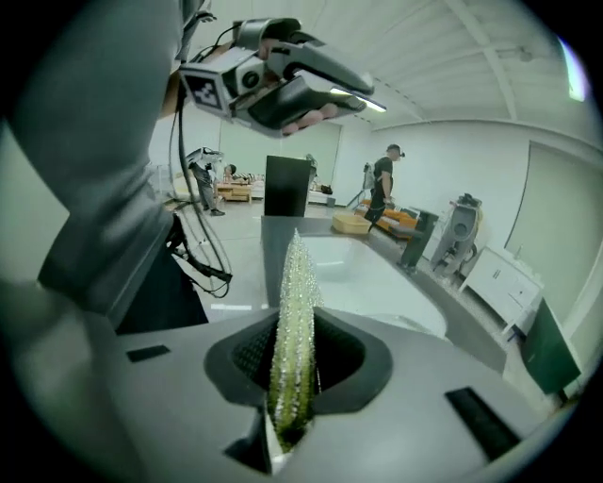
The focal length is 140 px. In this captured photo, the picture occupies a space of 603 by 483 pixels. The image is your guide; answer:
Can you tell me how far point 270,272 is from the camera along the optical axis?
0.970 ft

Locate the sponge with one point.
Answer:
(292, 349)

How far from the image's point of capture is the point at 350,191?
4.670 m

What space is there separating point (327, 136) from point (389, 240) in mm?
3659

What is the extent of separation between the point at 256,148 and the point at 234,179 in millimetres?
1191

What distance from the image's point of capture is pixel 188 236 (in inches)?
72.00

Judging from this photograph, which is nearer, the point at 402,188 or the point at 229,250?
the point at 229,250

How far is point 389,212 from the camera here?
289.0 centimetres

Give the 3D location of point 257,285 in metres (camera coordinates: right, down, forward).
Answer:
(-0.415, 0.449, 1.278)

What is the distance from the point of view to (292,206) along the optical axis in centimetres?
120.2

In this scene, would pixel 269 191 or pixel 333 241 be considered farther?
pixel 269 191

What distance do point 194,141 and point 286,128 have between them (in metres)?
5.278

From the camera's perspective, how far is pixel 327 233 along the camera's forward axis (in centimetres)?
54.9

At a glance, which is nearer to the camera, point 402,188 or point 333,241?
point 333,241

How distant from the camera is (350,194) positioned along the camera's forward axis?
4731 millimetres

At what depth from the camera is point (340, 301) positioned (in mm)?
427

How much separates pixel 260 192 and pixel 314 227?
3.897 metres

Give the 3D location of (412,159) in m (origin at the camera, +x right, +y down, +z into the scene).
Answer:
(2.657, -1.876, 2.633)
